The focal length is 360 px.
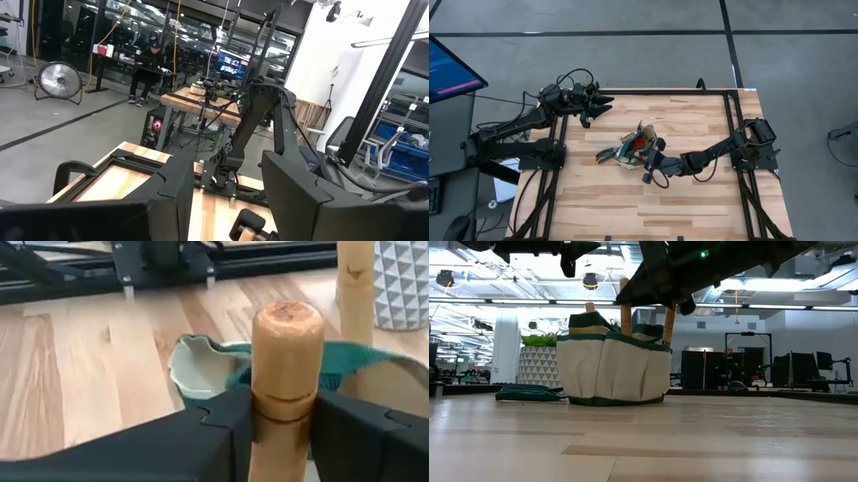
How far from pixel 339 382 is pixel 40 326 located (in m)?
0.35

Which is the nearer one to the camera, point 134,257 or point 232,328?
point 232,328

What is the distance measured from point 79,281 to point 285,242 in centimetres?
32.8

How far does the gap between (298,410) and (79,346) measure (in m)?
0.34

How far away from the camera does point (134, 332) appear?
0.41m

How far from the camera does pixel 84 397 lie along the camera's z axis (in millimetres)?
328

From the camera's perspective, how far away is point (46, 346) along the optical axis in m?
0.38

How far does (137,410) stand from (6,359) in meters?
0.15

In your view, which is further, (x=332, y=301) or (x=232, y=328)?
(x=332, y=301)

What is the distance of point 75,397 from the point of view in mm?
327

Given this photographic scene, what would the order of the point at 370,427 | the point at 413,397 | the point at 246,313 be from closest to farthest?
the point at 370,427, the point at 413,397, the point at 246,313

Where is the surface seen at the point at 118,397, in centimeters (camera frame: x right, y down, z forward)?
(-8.3, 3.2, 32.7)

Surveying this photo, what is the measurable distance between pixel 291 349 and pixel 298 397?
1.4 centimetres

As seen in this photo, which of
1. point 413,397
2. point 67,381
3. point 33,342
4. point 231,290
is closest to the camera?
point 413,397

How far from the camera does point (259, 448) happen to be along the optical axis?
99 millimetres

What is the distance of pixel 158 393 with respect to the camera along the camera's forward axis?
332mm

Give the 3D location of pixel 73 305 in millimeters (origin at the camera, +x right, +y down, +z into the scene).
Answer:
(-168, -68, 448)

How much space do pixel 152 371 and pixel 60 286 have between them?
0.19 m

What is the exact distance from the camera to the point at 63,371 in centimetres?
35.3

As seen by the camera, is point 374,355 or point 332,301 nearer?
point 374,355

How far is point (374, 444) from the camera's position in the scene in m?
0.06

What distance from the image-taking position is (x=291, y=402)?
90mm

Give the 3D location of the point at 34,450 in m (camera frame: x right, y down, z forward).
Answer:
(-0.132, 0.066, 0.284)
